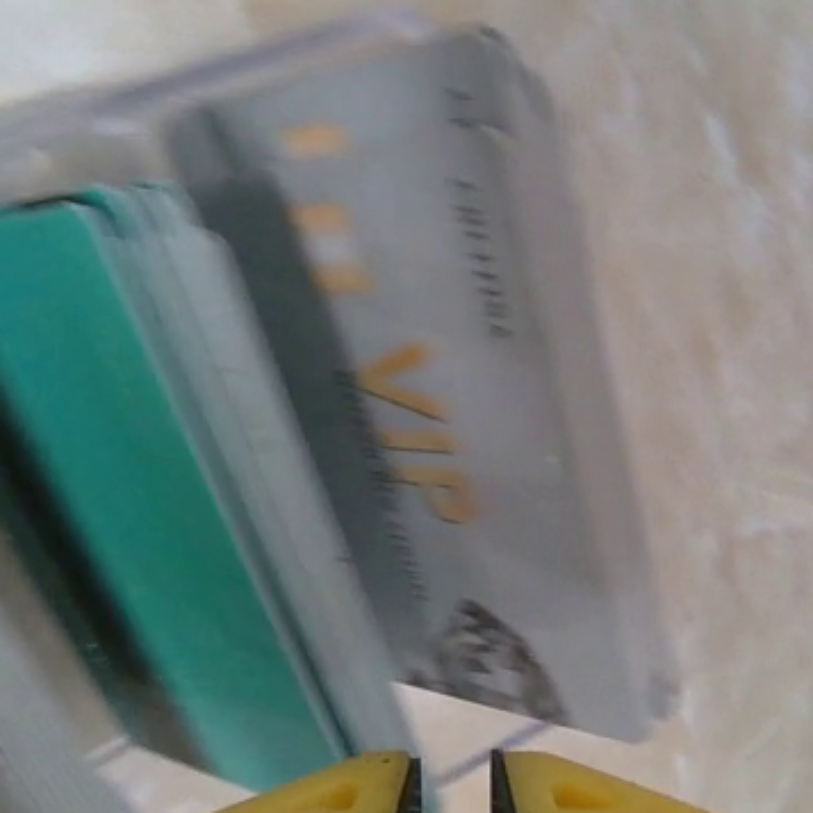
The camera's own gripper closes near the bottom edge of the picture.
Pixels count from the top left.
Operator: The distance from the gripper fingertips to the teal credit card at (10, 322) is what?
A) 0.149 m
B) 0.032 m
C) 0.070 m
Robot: C
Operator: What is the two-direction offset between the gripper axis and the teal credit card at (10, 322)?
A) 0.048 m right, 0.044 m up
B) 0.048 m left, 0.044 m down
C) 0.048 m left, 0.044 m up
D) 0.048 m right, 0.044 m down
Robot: C
